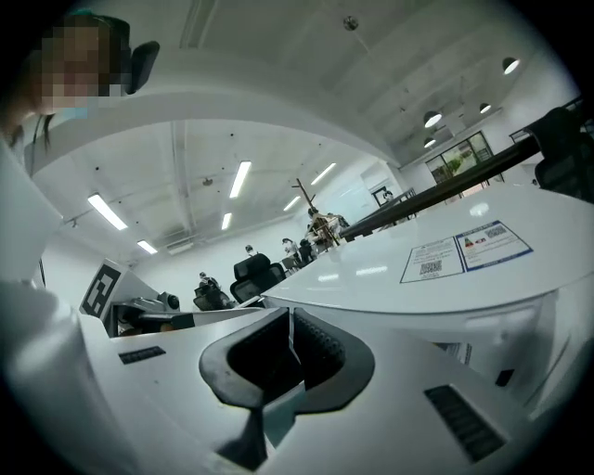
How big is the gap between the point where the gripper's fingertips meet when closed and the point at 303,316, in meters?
0.021

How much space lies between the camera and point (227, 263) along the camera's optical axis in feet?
14.307

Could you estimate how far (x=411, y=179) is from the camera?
3814 mm

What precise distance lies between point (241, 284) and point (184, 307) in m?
3.791

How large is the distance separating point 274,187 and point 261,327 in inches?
194.67

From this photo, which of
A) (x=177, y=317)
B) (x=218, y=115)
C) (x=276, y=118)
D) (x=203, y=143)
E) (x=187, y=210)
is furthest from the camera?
(x=187, y=210)

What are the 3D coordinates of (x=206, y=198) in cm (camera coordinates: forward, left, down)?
(355.2, 254.8, -112.5)

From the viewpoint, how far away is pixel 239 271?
1.210m

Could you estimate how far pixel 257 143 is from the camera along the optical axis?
2.838 meters

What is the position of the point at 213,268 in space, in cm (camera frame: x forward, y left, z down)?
(415.8, 266.6, 102.3)

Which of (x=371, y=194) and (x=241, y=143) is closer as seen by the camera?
(x=241, y=143)

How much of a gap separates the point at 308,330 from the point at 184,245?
5.525 m

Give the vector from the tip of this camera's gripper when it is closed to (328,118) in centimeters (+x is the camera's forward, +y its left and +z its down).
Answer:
(129.9, -40.8, -152.5)

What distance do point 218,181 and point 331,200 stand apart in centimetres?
384.2

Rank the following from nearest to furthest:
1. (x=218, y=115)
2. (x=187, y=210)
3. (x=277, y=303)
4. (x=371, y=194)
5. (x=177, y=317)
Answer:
1. (x=177, y=317)
2. (x=277, y=303)
3. (x=218, y=115)
4. (x=187, y=210)
5. (x=371, y=194)

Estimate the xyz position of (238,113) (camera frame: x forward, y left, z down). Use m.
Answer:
(0.836, 0.439, -0.961)

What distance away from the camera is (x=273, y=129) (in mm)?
2669

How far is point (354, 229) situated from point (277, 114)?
1197 mm

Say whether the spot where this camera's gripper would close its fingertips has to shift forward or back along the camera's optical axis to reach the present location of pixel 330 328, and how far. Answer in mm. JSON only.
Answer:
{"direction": "back", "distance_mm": 34}

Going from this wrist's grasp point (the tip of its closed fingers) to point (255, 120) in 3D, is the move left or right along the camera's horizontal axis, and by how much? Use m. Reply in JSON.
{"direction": "left", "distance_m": 0.334}

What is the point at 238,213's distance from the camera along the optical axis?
4.945 metres

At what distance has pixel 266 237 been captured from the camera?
5081 mm

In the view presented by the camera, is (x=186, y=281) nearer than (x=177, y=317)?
No

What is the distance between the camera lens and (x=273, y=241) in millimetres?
5031

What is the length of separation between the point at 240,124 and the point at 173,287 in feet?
15.748

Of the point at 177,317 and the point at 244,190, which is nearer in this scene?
the point at 177,317

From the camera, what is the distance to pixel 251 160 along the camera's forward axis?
10.541ft
